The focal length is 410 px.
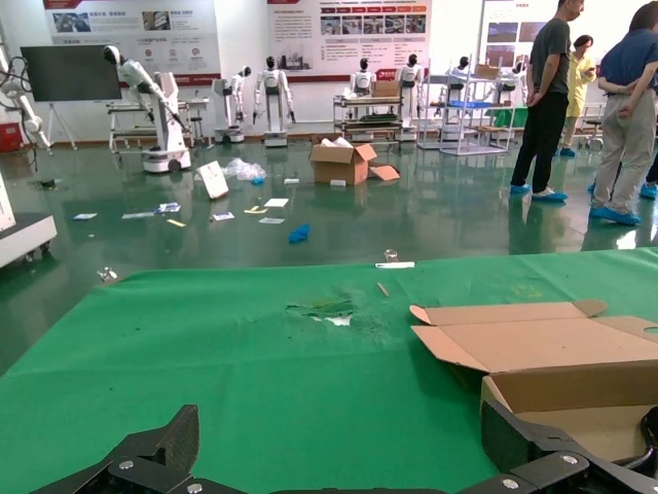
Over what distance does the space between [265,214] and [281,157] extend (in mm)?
2108

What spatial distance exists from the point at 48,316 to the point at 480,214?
9.575 ft

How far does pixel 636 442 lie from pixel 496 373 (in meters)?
0.143

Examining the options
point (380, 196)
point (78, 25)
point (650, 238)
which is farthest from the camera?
point (78, 25)

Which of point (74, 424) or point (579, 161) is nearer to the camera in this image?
point (74, 424)

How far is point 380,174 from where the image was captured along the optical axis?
412.3cm

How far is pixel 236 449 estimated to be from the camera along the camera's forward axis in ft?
1.338

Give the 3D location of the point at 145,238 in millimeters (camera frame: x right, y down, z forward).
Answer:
(-1282, -48, 2852)

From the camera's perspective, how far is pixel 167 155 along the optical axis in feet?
14.665

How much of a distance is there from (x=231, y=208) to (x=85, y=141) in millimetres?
3719

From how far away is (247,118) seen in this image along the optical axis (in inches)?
229.09

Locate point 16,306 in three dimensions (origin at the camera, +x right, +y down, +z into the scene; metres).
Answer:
(-1.541, 0.304, 1.987)

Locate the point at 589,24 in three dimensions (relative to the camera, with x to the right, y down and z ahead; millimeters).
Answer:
(3293, -2758, 4986)

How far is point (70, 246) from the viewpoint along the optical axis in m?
2.705

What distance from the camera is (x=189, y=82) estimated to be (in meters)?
5.321

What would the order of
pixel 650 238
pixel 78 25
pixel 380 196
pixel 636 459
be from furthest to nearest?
pixel 78 25, pixel 380 196, pixel 650 238, pixel 636 459

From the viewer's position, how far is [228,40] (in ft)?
17.057

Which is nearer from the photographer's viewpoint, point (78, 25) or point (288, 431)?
point (288, 431)

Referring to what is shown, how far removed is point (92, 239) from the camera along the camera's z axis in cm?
281.5

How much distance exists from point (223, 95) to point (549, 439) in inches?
228.47

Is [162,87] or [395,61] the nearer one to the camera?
[162,87]

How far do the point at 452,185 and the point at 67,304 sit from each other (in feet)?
10.959

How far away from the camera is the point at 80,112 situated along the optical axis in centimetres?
554.4
